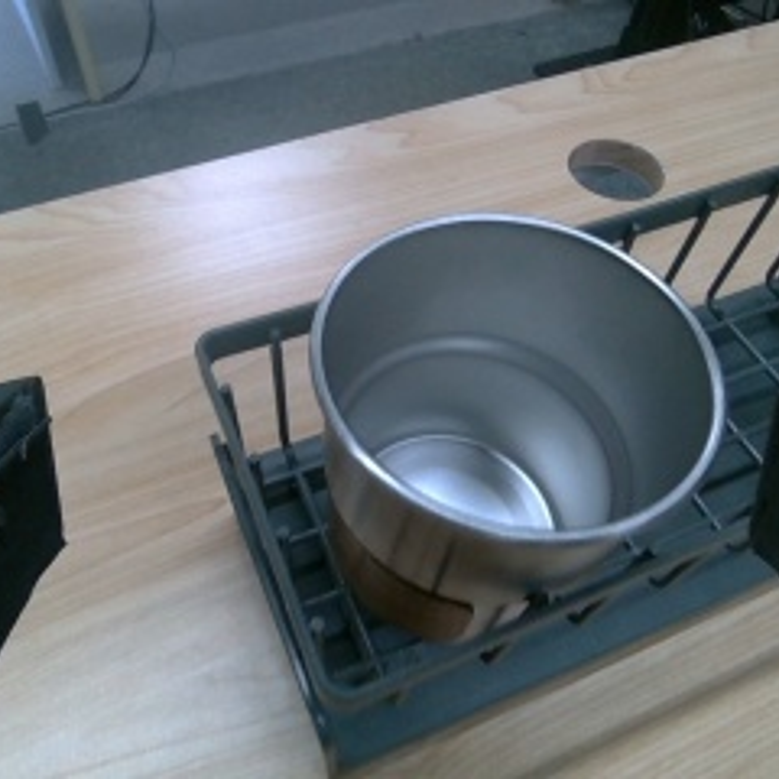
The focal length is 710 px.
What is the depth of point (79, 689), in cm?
22.2
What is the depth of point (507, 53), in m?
1.576
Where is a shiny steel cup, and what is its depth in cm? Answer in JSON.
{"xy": [520, 381], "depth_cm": 18.4}
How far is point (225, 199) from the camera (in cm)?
35.2
